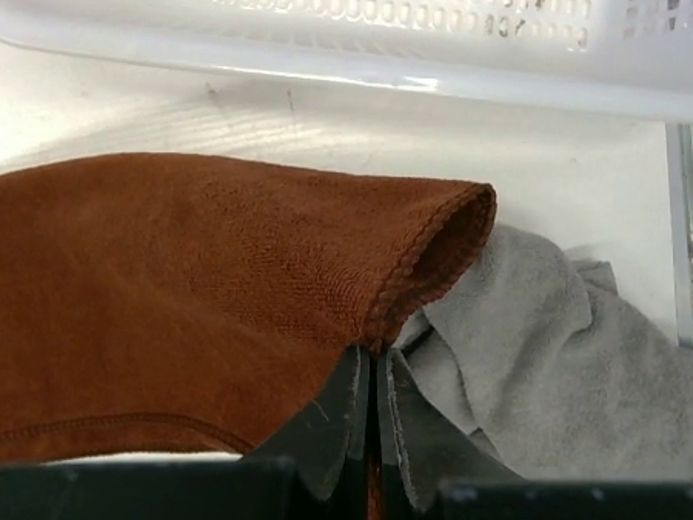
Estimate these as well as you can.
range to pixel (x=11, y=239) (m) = 0.328
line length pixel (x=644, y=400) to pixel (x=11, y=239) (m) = 0.361
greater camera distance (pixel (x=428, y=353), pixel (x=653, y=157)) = pixel (x=653, y=157)
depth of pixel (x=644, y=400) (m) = 0.338
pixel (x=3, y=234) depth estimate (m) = 0.328
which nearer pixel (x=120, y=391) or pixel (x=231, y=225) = pixel (x=231, y=225)
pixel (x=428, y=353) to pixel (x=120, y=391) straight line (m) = 0.166
